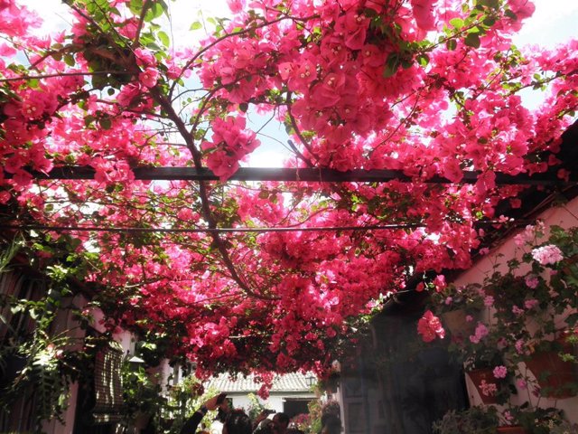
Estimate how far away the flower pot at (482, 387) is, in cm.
351.8
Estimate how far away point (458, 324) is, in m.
3.60
